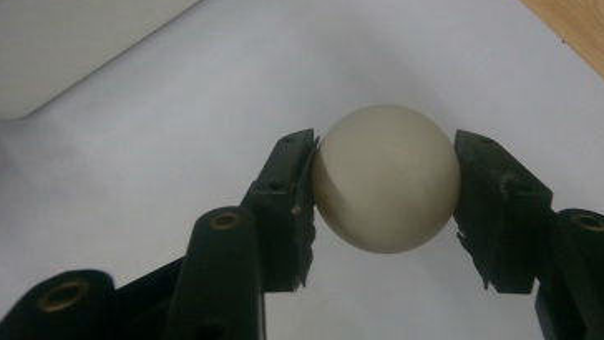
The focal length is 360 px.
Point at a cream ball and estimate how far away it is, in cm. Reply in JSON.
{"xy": [385, 176], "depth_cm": 8.8}
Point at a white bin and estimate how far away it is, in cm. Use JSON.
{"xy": [113, 14], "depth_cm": 22.9}
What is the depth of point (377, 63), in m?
0.283
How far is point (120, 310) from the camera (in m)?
0.062
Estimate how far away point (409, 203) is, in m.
0.086
